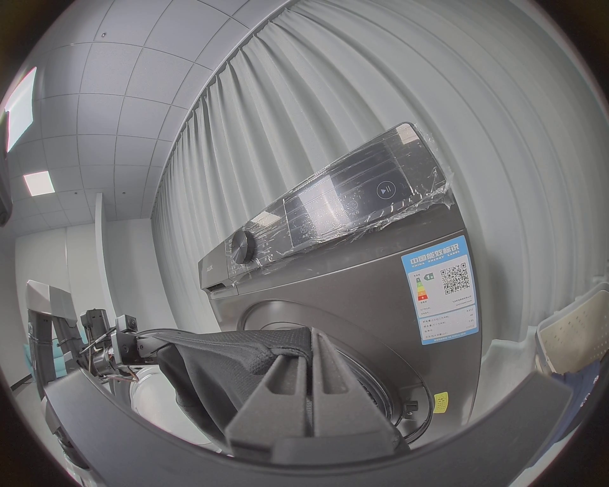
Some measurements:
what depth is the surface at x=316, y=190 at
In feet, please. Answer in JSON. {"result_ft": 0.6}
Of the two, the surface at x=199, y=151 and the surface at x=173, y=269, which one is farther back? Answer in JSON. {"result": "surface at x=173, y=269"}
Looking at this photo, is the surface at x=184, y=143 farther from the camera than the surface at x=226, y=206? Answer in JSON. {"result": true}
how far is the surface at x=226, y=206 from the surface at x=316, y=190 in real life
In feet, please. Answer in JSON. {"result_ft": 3.9}
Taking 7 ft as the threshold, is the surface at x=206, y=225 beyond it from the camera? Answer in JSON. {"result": false}
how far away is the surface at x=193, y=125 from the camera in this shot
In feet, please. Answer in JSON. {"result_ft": 4.9}
